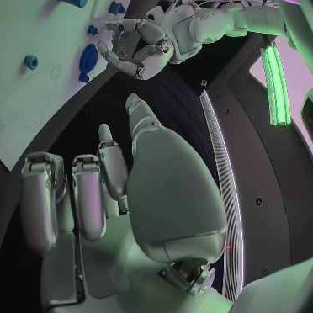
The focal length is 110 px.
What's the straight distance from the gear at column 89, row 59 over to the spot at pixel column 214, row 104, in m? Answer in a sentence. The segment joining the gear at column 89, row 59 and the spot at pixel column 214, row 104 has a length of 2.91 m.
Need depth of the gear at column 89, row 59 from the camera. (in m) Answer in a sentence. The camera sees the gear at column 89, row 59 at a depth of 0.18 m.
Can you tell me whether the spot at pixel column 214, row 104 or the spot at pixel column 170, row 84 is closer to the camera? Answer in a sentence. Of the spot at pixel column 214, row 104 and the spot at pixel column 170, row 84, the shallower in depth is the spot at pixel column 170, row 84.
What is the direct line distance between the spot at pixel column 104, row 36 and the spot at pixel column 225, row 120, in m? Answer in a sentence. Taking depth into account, the spot at pixel column 104, row 36 and the spot at pixel column 225, row 120 are 2.51 m apart.
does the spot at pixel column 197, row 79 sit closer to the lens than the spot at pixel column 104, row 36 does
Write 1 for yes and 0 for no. 0
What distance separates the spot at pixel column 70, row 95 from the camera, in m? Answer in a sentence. Measured from the camera, the spot at pixel column 70, row 95 is 0.21 m away.
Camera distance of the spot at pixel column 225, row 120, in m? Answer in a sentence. From the lens, the spot at pixel column 225, row 120 is about 2.12 m away.
